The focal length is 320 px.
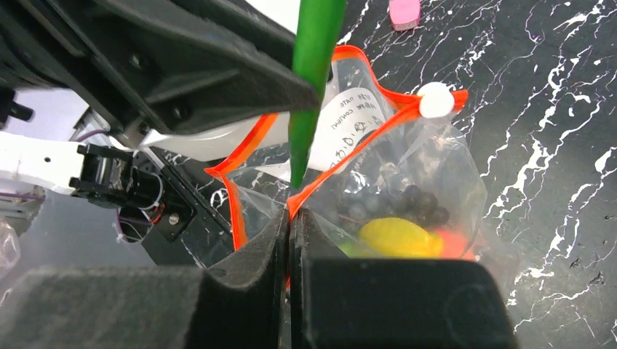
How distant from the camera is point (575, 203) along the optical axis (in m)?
0.332

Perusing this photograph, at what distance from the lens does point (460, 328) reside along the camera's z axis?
0.031 metres

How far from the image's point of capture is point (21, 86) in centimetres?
17.9

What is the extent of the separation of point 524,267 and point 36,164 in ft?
1.906

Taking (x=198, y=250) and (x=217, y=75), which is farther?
(x=198, y=250)

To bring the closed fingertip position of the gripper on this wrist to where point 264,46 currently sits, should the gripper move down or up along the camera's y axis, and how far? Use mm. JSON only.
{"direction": "up", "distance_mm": 75}

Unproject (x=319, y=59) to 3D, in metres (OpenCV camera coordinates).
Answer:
(0.004, -0.048, 0.128)

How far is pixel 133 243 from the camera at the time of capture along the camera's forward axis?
54.9cm

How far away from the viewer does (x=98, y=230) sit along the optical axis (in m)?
0.591

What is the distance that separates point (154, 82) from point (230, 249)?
366 mm

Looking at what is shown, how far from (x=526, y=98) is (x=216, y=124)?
0.386 m

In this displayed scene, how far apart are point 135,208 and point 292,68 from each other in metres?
0.539

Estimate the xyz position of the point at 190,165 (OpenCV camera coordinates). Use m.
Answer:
(-0.205, -0.022, 0.549)

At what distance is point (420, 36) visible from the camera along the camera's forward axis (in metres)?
0.453

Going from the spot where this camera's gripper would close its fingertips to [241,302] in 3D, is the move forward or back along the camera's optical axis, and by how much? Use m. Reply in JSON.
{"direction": "back", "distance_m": 0.100}

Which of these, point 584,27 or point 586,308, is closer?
point 586,308

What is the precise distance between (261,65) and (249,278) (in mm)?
90

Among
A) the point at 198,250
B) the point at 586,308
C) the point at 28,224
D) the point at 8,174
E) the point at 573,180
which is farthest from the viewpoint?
the point at 28,224

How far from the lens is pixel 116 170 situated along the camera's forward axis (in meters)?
0.445

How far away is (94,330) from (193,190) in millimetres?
529

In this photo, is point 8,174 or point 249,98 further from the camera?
point 8,174

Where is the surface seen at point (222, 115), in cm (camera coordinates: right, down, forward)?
(-4.3, -3.1, 15.7)

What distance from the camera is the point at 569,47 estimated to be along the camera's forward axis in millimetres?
376

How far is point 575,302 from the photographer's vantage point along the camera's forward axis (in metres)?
0.310

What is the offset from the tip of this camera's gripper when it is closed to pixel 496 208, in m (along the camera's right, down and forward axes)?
(0.223, 0.018, 0.209)

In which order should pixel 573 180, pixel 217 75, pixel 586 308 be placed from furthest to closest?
1. pixel 573 180
2. pixel 586 308
3. pixel 217 75

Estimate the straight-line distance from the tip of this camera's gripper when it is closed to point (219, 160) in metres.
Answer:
0.402
